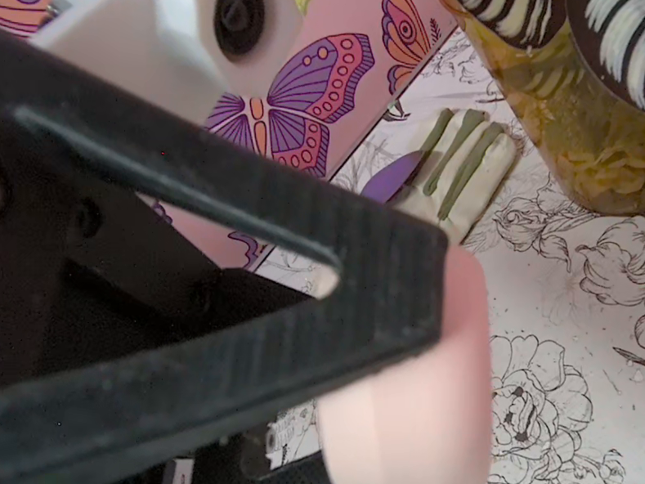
From the viewpoint of this photo, the point at 2,421 is 6.8cm away.
The range from the camera to the point at 552,327 is 34.0cm.
The distance between the lens and the point at 485,139 is 46.9cm.
Subtracting the depth of the point at 398,218 from that of the point at 611,47 gives 11.6cm.
The point at 544,66 sits 29.6cm from the camera.
